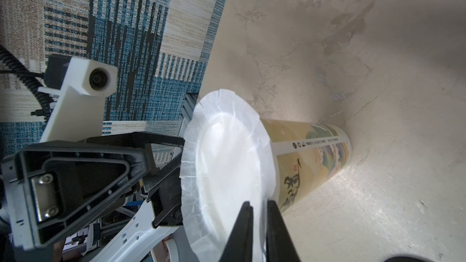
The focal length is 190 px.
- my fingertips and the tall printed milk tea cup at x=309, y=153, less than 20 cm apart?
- Yes.
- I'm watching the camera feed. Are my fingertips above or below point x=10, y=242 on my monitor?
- Above.
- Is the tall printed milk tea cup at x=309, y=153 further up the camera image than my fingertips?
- Yes.
